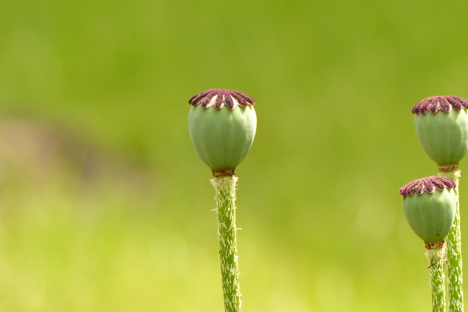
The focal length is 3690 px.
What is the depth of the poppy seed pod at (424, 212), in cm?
121.4
